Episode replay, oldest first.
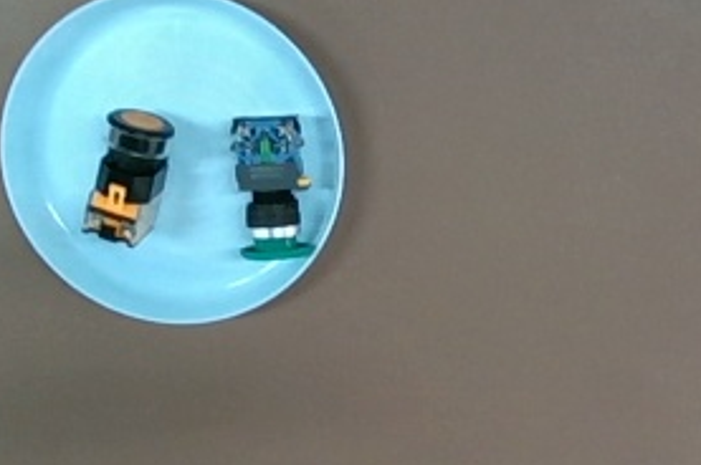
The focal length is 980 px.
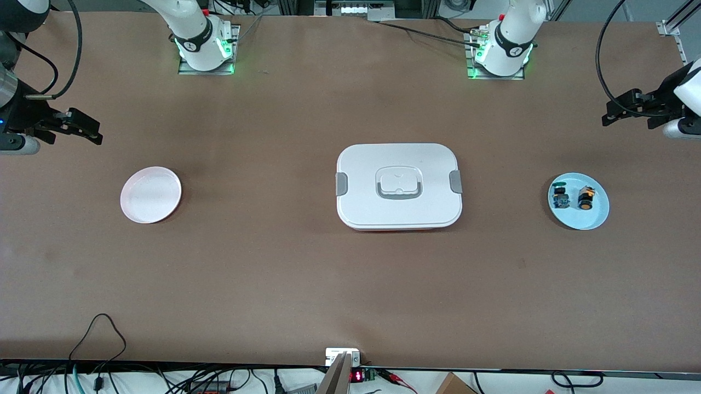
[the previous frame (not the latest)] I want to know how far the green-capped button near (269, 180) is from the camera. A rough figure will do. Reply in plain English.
Estimated at 52 cm.
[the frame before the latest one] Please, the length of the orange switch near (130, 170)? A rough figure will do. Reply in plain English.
around 7 cm
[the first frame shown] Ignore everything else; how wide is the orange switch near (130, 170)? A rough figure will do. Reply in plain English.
Best guess: 3 cm.
